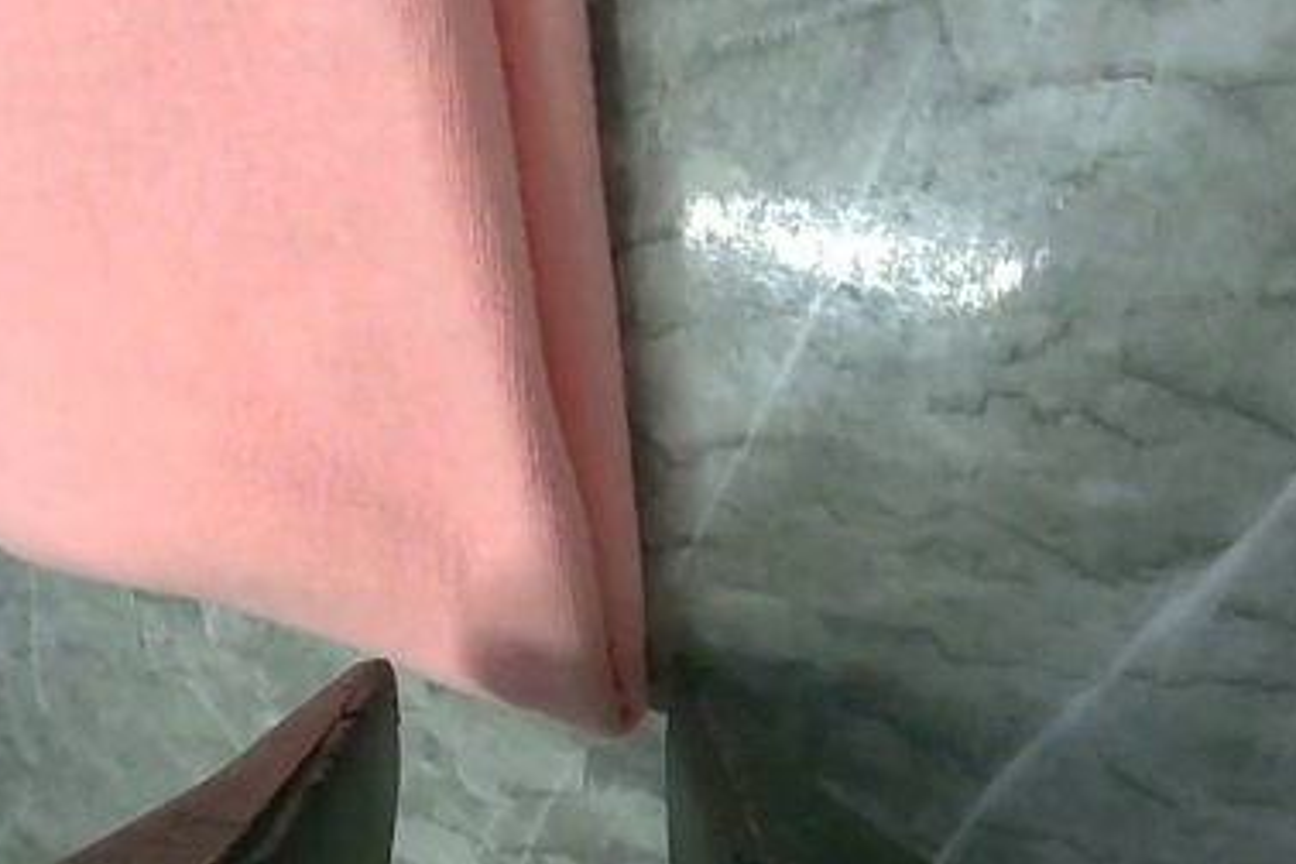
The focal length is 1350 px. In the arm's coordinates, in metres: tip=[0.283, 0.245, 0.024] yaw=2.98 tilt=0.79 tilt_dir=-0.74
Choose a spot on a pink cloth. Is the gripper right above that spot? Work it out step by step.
Pink cloth: at (104, 101)
Spot straight below the gripper: (540, 690)
Error right in the image ≈ -0.067 m
Error up in the image ≈ 0.057 m
Image right, in the arm's axes = (cos(yaw), sin(yaw)) = (cos(2.98), sin(2.98)) = (-0.987, 0.161)
Image up, in the arm's axes = (-sin(yaw), cos(yaw)) = (-0.161, -0.987)
Move = error right × image right + error up × image up = -0.067 × (-0.987, 0.161) + 0.057 × (-0.161, -0.987) = (0.057, -0.067) m
New position = tip + move = (0.283, 0.245) + (0.057, -0.067) = (0.340, 0.178) m
Distance to move = √(0.057² + (-0.067)²) = 0.088 m
Lined up (within 0.02 m)? 0.088 ≥ 0.02, so no
